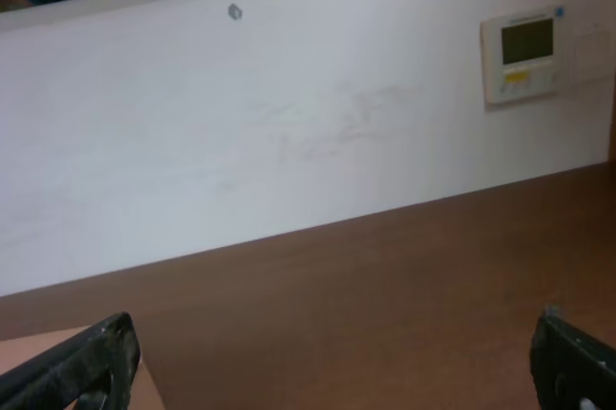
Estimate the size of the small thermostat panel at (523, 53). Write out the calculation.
True size ≈ 12.9 cm
Edges: (521, 12), (527, 97)
Apparent size = √((527 − 521)² + (97 − 12)²) = 85 px
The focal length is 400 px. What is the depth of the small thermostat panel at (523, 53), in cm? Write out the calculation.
Distance = focal length × true size ÷ apparent size = 400 × 12.9 ÷ 85 = 60.7 cm
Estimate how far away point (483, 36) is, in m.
0.602
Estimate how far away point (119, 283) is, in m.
0.590
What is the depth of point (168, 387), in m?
0.377
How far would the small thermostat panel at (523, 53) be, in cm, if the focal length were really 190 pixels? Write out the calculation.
Distance = focal length × true size ÷ apparent size = 190 × 12.9 ÷ 85 = 28.8 cm
